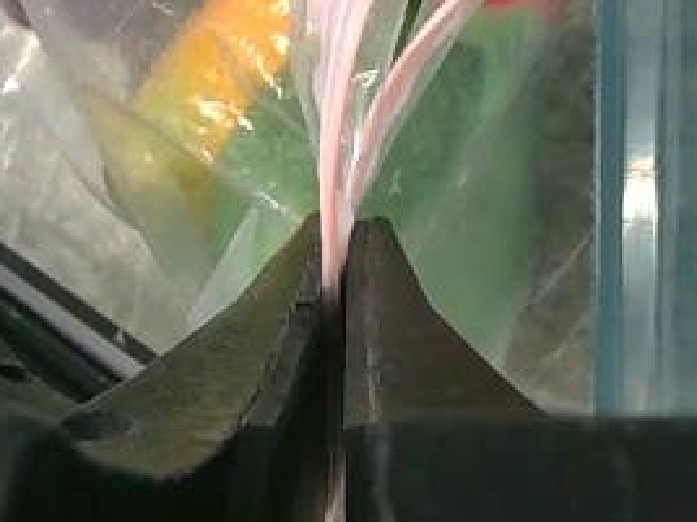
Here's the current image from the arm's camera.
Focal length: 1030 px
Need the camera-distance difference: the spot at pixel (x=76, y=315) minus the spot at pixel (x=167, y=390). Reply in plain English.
About 39.1 centimetres.
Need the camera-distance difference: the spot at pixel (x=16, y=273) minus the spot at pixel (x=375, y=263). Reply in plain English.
About 38.5 centimetres.
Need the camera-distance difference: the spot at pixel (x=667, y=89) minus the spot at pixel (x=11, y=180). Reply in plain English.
About -23.8 centimetres.
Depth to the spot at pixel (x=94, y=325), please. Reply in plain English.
47.2 centimetres.
